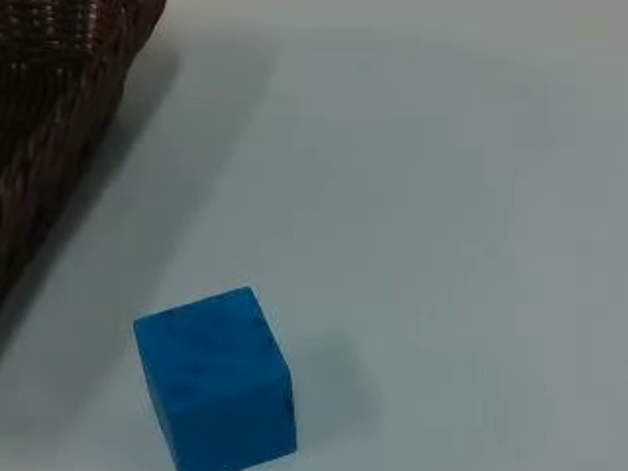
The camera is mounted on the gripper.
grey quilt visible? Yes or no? no
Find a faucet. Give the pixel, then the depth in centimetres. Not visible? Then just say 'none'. none
Where in the image do you see a large blue block, and how far from the camera (in centimetres)? Not visible? Then just say 'none'. column 216, row 387, 44.0cm
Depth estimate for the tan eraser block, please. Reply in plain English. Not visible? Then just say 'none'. none
